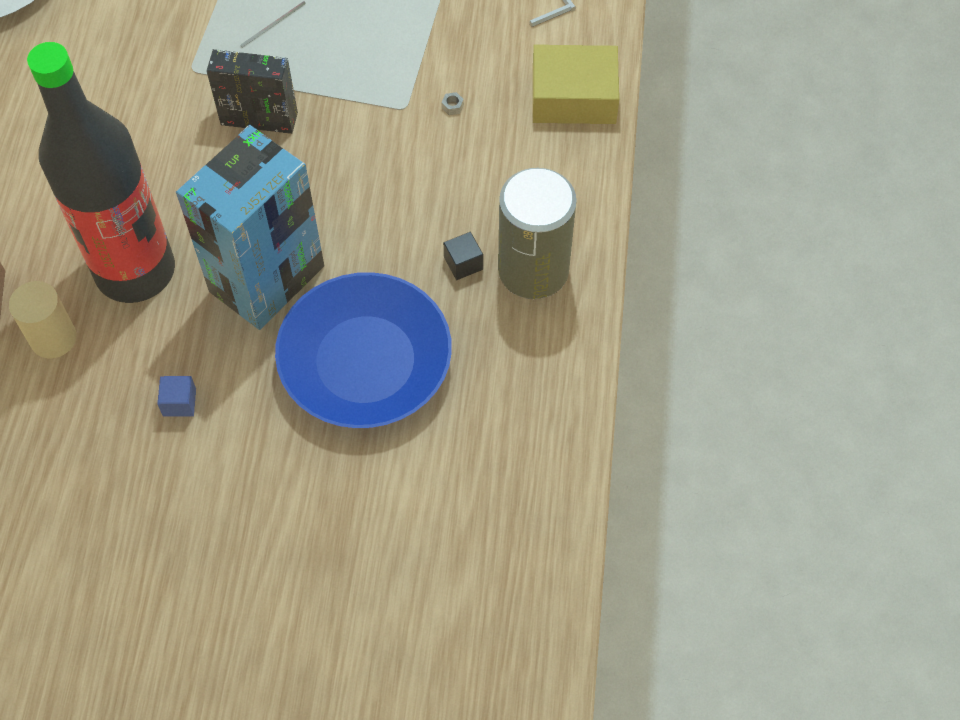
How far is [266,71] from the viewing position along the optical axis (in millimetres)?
1333

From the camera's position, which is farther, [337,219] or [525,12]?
[525,12]

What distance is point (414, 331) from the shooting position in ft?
4.241

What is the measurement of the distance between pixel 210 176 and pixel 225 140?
22.9 centimetres

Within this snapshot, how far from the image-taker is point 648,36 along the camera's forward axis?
250.1 centimetres

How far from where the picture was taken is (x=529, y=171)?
1.235 metres

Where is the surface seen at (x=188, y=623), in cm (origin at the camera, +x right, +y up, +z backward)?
(-23.9, -21.6, -117.5)

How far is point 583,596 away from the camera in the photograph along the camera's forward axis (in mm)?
1186

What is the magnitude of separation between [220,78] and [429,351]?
33.0 cm

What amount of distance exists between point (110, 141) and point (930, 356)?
1463 mm

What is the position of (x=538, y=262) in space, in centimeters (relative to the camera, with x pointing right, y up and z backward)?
(5.1, 8.6, -125.6)

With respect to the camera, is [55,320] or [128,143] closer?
[128,143]

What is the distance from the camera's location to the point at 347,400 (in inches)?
49.80

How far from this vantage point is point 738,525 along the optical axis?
207.9 centimetres

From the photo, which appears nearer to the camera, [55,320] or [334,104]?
[55,320]

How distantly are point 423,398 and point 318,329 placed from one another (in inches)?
4.91

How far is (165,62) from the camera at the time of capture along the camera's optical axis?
1.445 m
